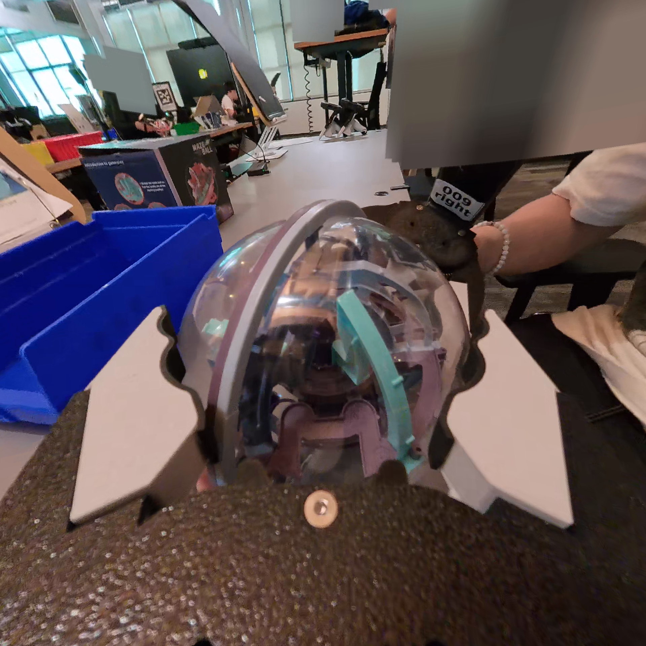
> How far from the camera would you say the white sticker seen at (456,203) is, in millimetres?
The camera's distance to the white sticker seen at (456,203) comes out to 212 mm.
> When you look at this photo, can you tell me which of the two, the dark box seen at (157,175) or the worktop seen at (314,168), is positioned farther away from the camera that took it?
Of the dark box seen at (157,175) and the worktop seen at (314,168), the one with the larger depth is the worktop.
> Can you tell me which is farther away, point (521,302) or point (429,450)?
In this photo, of point (521,302) and point (429,450), the more distant one is point (521,302).
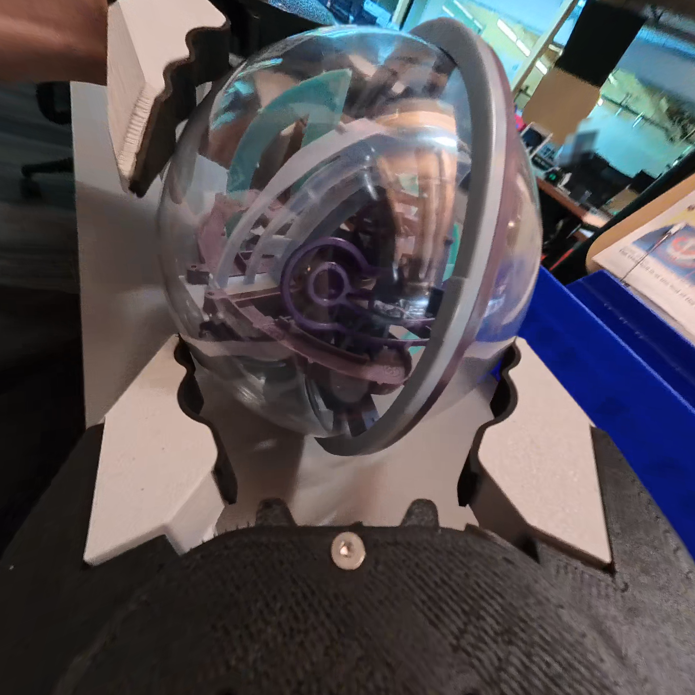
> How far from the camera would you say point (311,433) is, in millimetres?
The camera's distance to point (311,433) comes out to 109 mm.
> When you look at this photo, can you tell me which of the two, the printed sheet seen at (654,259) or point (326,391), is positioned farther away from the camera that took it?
Of the printed sheet seen at (654,259) and point (326,391), the one with the larger depth is the printed sheet seen at (654,259).
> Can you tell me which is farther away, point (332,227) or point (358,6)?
In this photo, of point (332,227) and point (358,6), the more distant one is point (358,6).
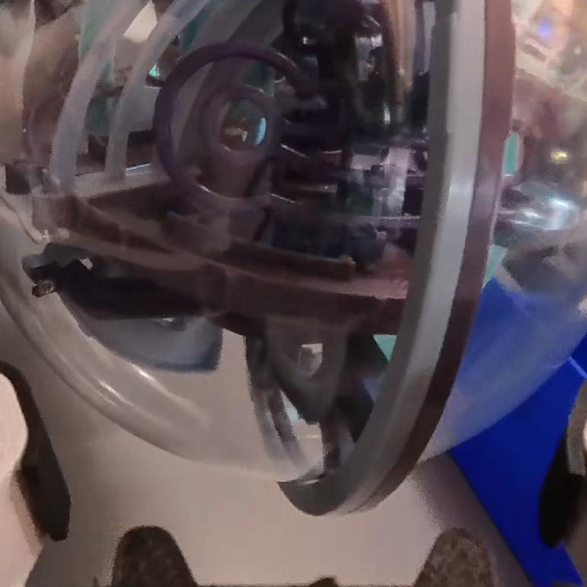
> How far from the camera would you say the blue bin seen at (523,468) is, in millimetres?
The camera's distance to the blue bin seen at (523,468) comes out to 330 mm.
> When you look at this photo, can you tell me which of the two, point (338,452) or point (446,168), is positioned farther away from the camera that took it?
Of point (338,452) and point (446,168), the one with the larger depth is point (338,452).
